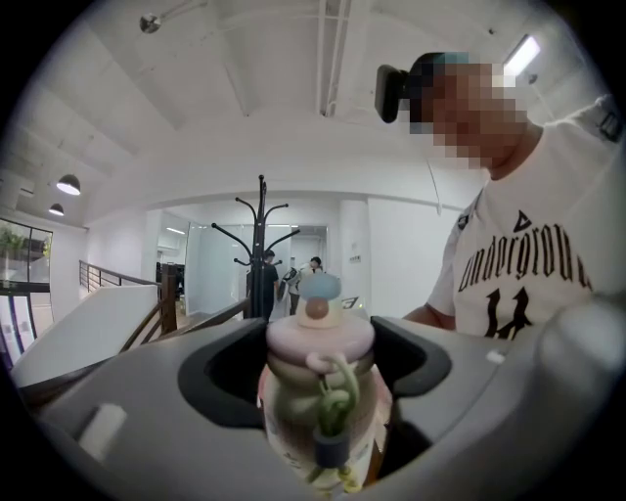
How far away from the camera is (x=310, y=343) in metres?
0.08

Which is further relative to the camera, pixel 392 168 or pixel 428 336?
pixel 392 168

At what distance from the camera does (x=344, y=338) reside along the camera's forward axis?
0.08 metres

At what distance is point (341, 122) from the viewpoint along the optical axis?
1693 mm

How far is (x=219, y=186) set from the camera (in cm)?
155.0

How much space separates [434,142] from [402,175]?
1.14 meters

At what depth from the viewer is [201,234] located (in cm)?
329.1

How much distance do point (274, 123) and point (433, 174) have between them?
2367 millimetres

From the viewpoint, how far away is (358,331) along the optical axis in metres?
0.09

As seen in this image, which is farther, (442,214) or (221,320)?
(442,214)

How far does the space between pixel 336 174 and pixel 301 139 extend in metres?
0.71

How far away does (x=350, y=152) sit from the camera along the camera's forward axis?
1634 mm

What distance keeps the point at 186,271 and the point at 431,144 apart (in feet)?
18.20

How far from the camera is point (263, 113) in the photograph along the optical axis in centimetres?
169.7

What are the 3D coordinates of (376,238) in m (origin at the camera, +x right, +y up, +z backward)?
(0.661, 0.102, -1.544)

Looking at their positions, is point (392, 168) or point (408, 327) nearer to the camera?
point (408, 327)

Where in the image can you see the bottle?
(320, 392)

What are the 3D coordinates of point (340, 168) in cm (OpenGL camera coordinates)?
(29.4, 92.6, -159.5)
